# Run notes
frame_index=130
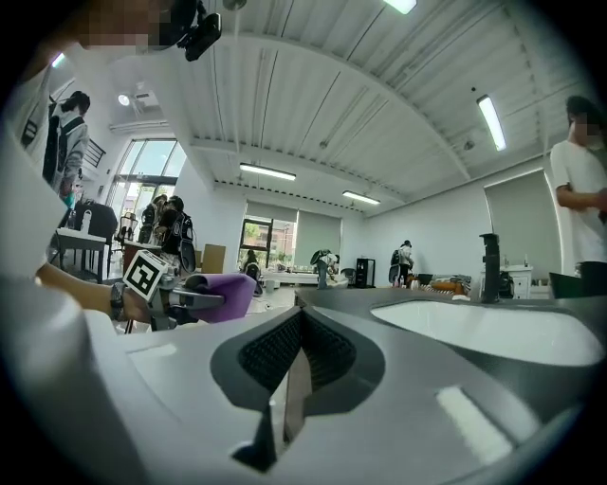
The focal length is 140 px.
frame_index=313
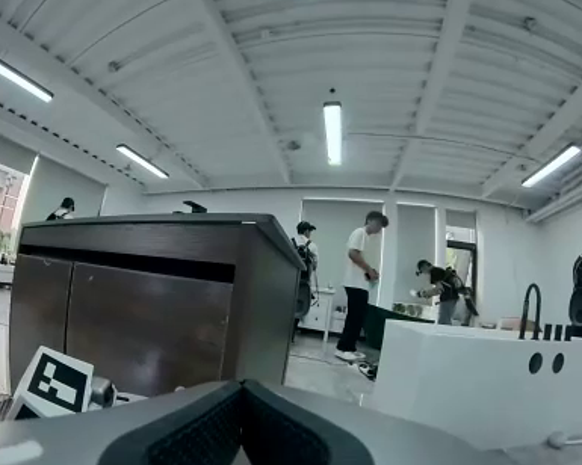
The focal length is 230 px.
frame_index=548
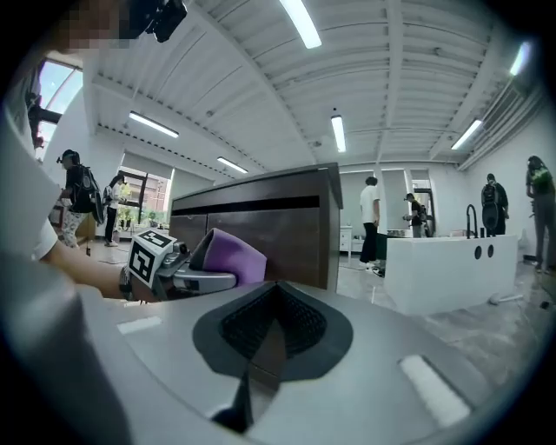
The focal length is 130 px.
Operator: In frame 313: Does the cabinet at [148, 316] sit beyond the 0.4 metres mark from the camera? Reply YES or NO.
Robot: NO.
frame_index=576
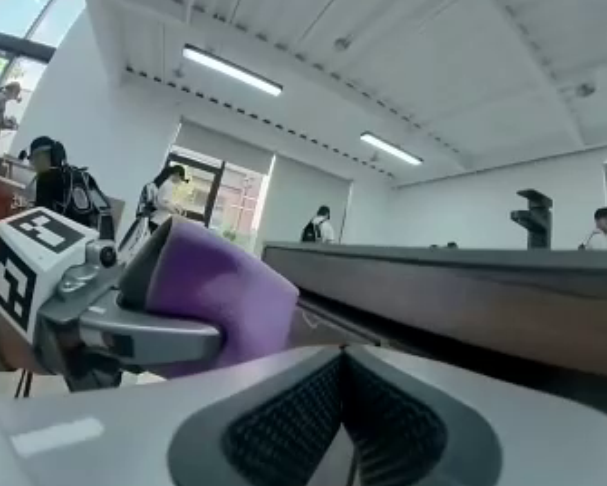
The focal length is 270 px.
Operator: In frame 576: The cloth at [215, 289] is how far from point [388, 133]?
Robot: ~4.42 metres.
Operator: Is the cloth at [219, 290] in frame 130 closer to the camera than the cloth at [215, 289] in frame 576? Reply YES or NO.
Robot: NO.
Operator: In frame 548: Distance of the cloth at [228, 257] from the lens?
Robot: ~0.20 metres.
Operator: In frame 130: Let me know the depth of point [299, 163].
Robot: ~2.80 metres.
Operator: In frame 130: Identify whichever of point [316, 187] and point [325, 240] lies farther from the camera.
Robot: Point [325, 240].
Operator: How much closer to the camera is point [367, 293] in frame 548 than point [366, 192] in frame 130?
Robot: 2.82 metres.
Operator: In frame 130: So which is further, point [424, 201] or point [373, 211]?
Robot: Point [373, 211].
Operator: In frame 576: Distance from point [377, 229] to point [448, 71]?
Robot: ~3.77 metres.
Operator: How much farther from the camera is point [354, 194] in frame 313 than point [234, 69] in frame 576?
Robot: 1.89 metres.
